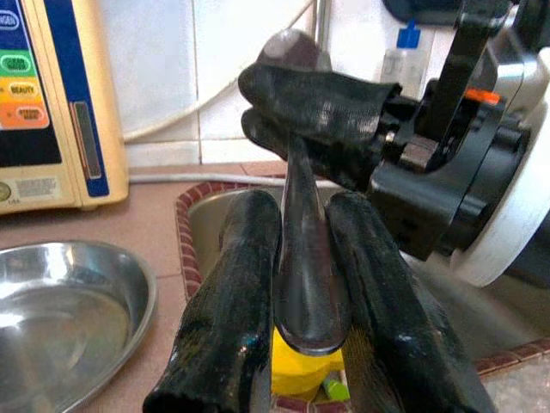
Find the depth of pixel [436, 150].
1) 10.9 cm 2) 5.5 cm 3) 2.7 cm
1
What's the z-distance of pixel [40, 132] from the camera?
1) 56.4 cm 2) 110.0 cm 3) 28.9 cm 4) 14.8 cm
3
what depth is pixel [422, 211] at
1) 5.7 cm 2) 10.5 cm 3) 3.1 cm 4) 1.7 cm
2
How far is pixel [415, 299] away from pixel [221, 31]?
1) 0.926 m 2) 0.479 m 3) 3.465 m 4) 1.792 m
2
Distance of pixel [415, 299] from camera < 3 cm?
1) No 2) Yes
1
